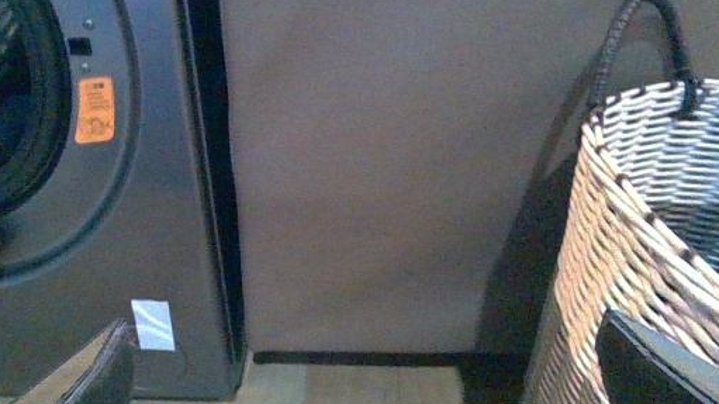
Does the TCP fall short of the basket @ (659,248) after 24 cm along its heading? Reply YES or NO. NO.
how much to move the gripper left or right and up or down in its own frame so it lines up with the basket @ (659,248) It's 154 mm right and 77 mm down in the gripper's frame.
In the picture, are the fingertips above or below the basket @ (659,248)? In the picture, the fingertips are below the basket @ (659,248).
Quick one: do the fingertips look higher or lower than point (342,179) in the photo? The fingertips are lower in the photo.
